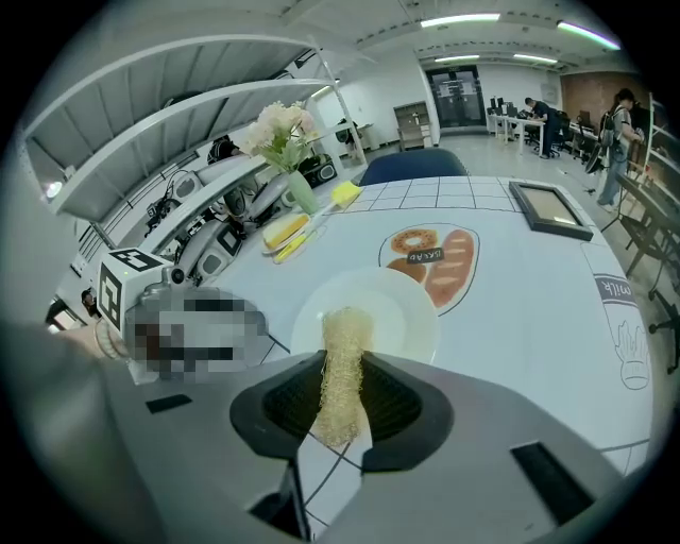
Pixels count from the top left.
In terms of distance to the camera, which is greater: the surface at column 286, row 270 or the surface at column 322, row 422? the surface at column 286, row 270
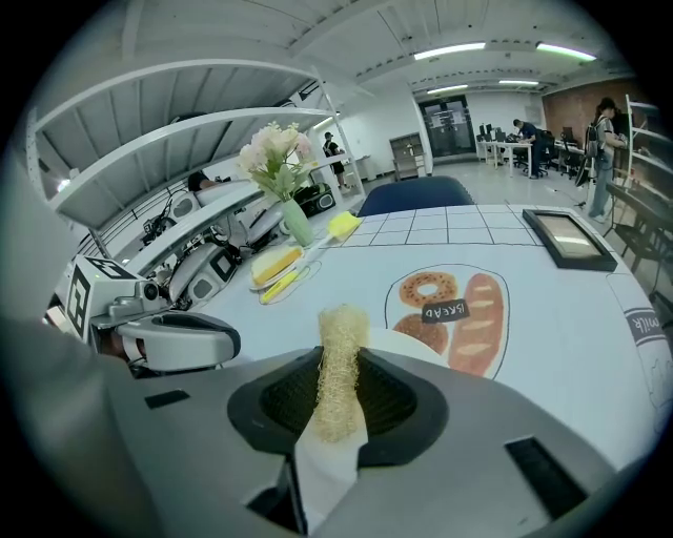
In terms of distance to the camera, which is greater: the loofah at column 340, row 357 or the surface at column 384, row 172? the surface at column 384, row 172
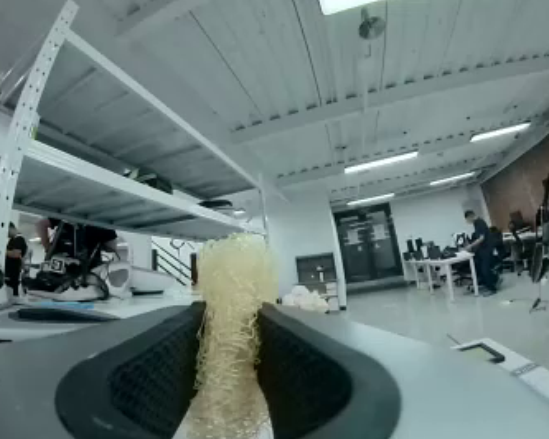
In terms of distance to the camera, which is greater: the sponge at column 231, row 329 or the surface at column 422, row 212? the surface at column 422, row 212
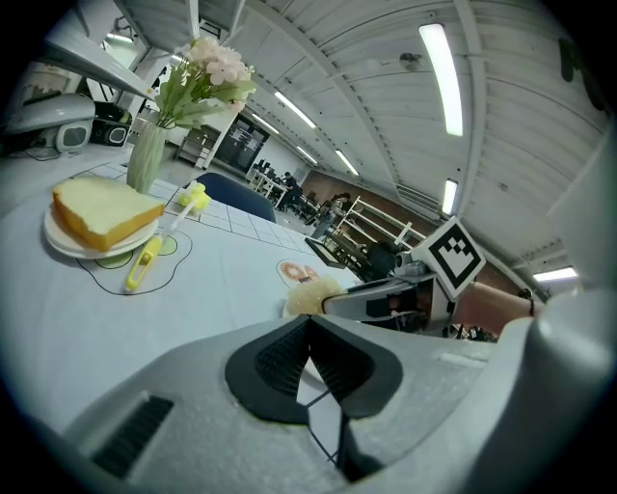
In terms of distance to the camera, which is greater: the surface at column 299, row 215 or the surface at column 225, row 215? the surface at column 299, row 215
